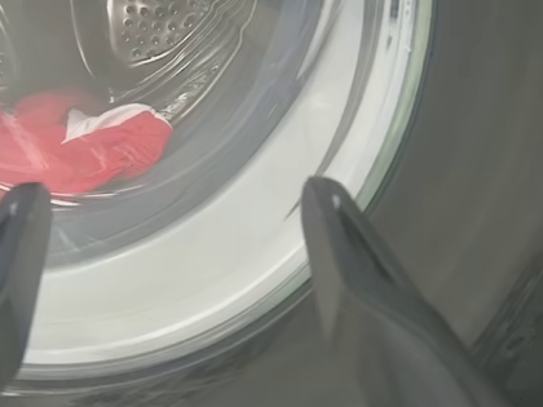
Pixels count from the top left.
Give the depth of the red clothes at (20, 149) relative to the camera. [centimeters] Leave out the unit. 32.6
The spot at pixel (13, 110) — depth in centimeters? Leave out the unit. 32.3
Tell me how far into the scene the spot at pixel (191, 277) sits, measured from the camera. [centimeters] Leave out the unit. 36.3
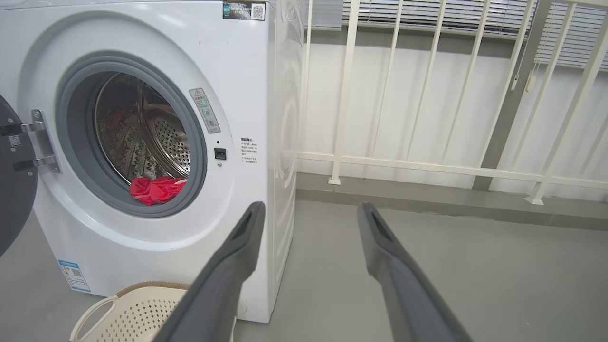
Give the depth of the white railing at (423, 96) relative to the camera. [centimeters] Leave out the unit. 113.5
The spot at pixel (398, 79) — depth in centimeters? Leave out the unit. 115.7
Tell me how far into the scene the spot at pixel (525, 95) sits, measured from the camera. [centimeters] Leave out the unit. 111.9
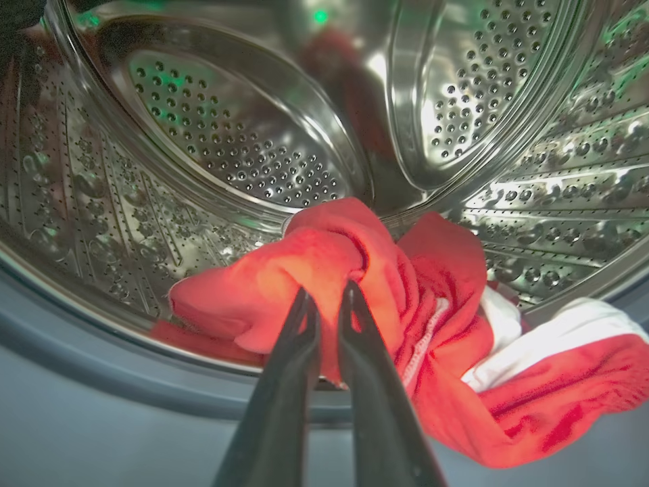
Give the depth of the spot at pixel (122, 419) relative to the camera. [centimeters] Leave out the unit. 15.4
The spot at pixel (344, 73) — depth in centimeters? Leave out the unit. 33.1
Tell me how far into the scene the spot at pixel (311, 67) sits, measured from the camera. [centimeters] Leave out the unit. 33.1
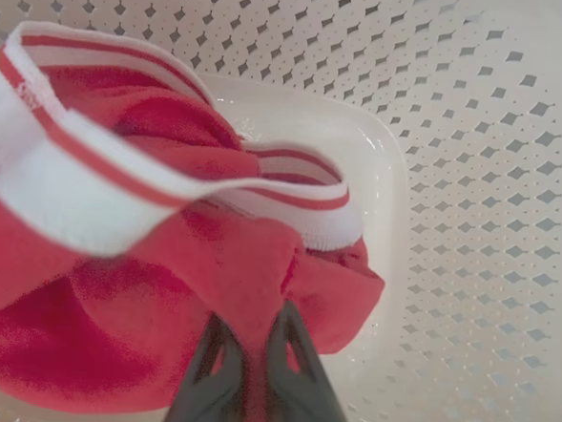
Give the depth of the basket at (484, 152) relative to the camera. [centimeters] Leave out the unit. 20.8
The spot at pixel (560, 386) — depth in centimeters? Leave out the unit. 17.9
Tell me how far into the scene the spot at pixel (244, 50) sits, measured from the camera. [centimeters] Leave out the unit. 21.2
